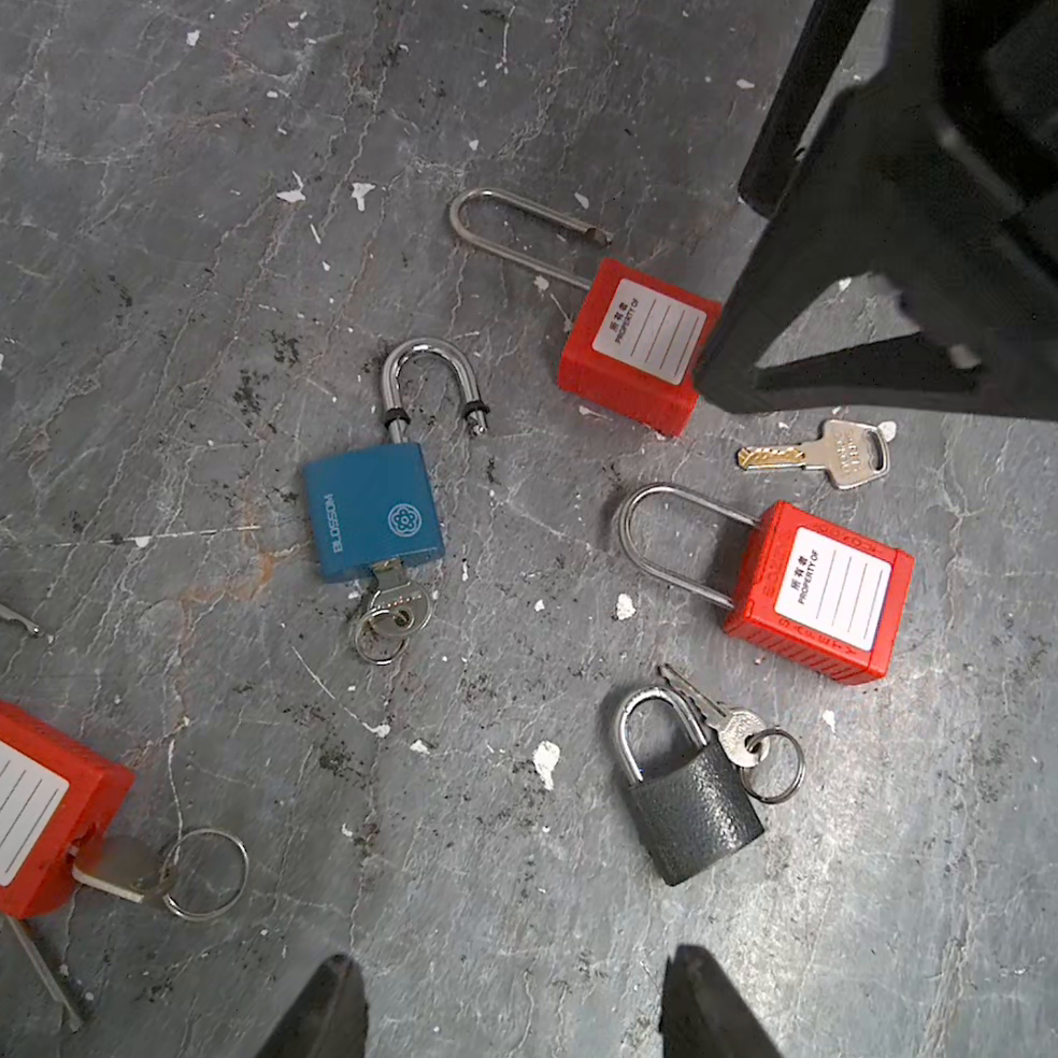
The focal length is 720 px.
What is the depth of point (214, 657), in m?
0.22
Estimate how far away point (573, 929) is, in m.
0.21
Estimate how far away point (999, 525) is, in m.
0.25
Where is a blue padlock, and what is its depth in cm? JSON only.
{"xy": [376, 522], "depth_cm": 21.8}
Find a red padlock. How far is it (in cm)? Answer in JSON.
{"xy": [813, 606], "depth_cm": 21.5}
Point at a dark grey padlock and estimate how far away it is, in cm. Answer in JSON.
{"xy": [699, 821], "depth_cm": 20.5}
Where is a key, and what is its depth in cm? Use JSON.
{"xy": [849, 449], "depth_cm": 24.8}
